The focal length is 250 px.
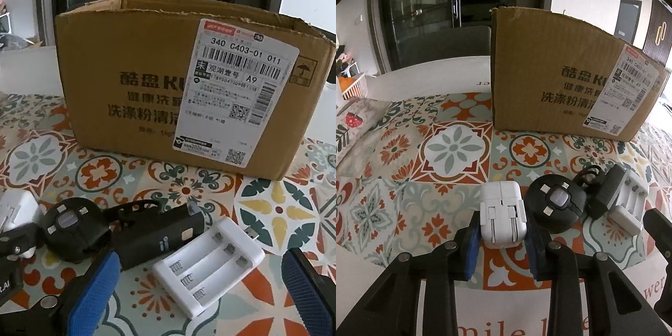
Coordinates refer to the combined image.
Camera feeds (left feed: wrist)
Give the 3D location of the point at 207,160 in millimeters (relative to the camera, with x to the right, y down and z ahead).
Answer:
(39, -8, 250)

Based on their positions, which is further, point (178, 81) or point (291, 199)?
point (291, 199)

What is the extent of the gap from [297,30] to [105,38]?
0.21 m

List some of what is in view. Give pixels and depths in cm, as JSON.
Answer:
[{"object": "battery holder", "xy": [211, 266], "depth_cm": 17.6}]

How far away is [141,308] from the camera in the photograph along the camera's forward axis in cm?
15.8

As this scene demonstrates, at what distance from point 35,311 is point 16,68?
2.154ft

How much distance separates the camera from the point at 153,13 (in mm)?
159

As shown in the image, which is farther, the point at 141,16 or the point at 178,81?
the point at 178,81

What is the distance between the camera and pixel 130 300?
16.2cm

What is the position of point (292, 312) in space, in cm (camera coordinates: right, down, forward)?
(9.3, 11.1, 14.9)

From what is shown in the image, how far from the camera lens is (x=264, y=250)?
0.19 m

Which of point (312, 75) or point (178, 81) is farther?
point (178, 81)

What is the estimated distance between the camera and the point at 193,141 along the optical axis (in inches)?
9.25

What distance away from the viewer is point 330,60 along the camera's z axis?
14.7cm

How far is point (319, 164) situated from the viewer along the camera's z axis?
0.892 ft

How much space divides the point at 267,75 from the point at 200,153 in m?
0.10

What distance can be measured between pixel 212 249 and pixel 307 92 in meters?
0.15

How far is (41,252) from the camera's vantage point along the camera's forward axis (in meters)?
0.19
